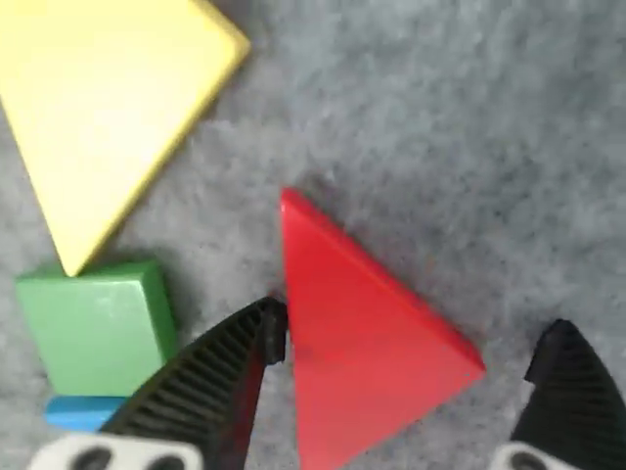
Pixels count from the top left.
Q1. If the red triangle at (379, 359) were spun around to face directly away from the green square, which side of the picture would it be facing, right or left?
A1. right

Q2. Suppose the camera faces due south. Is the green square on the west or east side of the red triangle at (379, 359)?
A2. east

